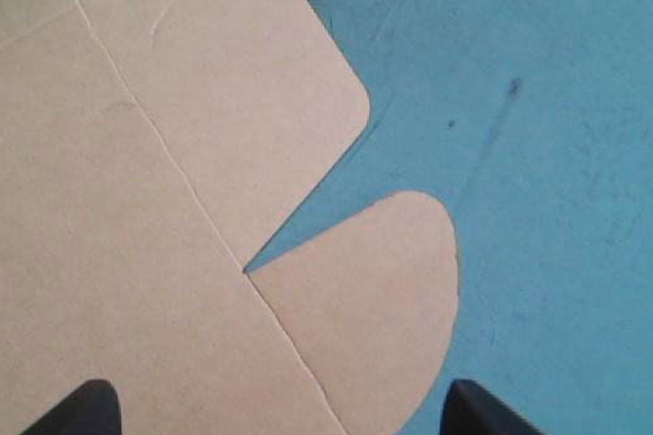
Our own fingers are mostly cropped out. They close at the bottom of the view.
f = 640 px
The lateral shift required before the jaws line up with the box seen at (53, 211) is 10.4 centimeters to the left.
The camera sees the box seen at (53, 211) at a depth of 29.9 centimeters.
